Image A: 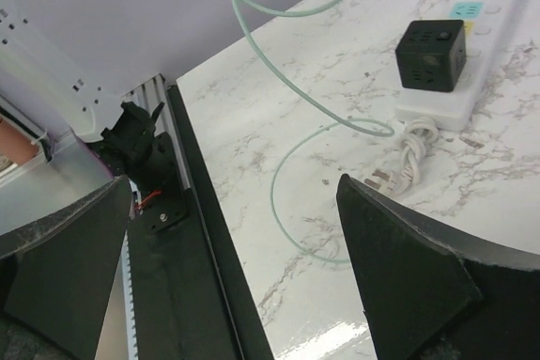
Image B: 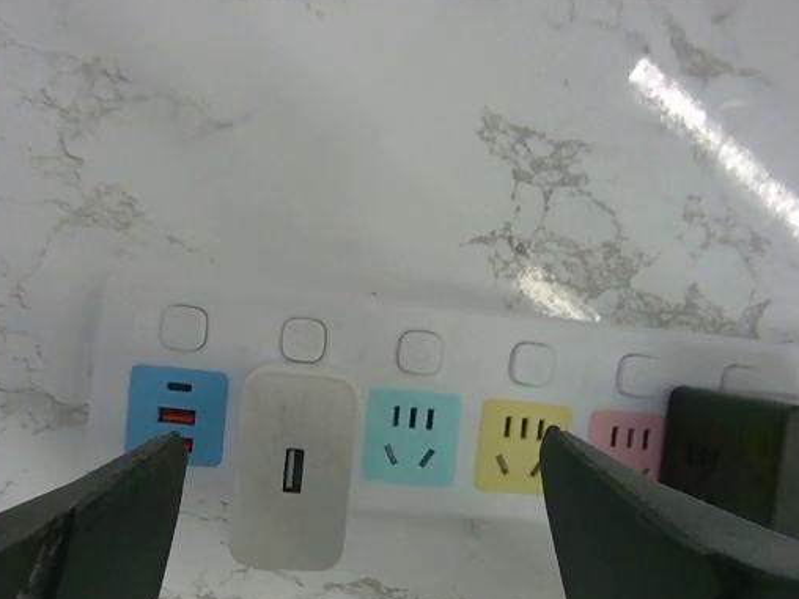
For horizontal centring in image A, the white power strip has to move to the left.
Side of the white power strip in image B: right.
